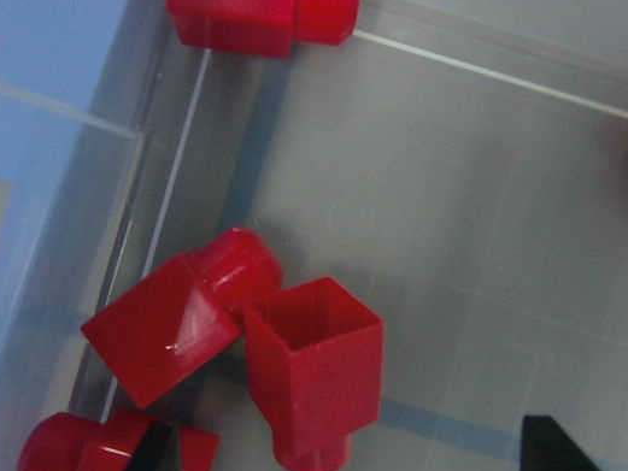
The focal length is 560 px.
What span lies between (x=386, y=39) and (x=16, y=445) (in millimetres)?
186

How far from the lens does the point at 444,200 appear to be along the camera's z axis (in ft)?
0.668

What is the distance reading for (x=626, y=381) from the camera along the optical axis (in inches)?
8.22

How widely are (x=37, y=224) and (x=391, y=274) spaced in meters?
0.117

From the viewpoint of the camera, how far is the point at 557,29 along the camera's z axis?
0.653ft

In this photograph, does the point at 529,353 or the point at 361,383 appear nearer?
the point at 361,383

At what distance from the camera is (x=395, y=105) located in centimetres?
20.1

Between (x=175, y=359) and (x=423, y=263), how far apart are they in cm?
9.4

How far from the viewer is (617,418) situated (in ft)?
0.687

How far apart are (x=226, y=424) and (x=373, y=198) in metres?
0.098

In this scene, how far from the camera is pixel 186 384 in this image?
0.201 meters

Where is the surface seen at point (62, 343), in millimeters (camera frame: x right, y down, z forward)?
(-86, 37, 190)

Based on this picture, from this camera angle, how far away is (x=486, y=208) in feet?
0.671

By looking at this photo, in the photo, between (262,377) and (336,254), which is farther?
(336,254)

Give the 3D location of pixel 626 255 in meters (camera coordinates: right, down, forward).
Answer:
(0.114, 0.007, 0.207)

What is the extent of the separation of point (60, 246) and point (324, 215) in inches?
3.47

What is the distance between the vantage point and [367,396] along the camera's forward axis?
0.164 m

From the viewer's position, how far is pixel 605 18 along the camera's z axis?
0.200 meters

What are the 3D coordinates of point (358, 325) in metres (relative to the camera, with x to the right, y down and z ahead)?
(0.013, 0.026, 0.163)

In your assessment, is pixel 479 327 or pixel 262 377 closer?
pixel 262 377

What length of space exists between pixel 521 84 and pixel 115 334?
0.532 ft
